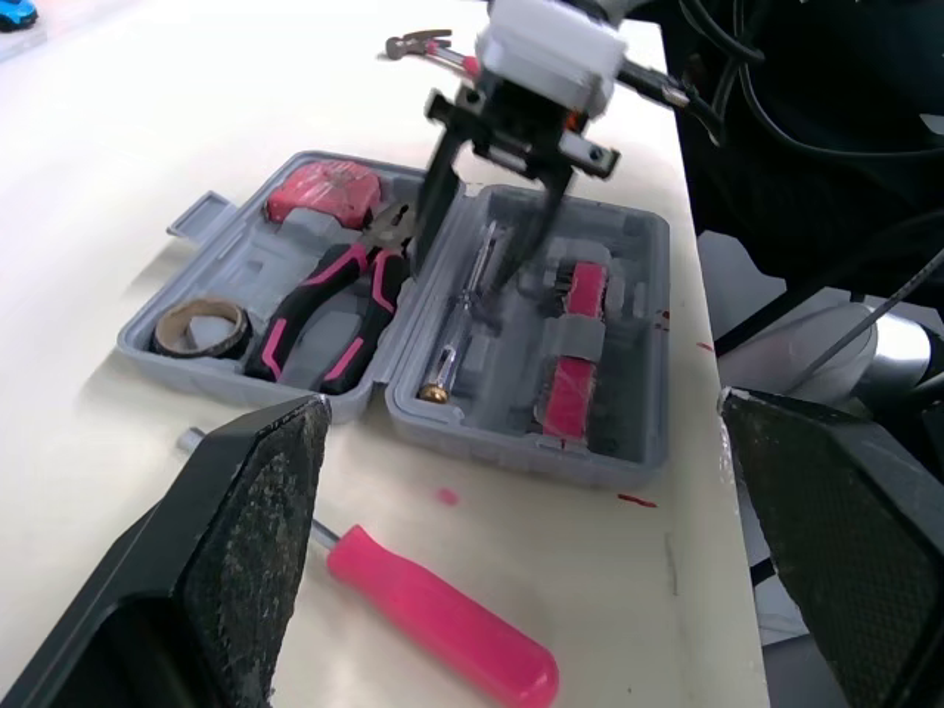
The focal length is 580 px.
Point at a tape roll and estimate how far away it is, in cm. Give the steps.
Position in the image: (171, 339)
Opposite edges: (155, 328), (251, 328)
Size in pixels = 251 - 155 = 96 px
Actual size: about 4.2 cm
Distance from the camera = focal length * actual size / size in pixels = 580 * 4.2 / 96 = 25.4 cm
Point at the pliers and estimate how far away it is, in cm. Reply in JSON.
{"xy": [378, 251], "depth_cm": 31.2}
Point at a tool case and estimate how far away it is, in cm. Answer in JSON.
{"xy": [251, 261], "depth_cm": 31.0}
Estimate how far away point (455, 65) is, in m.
0.538
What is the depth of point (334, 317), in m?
0.281
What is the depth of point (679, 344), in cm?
30.4
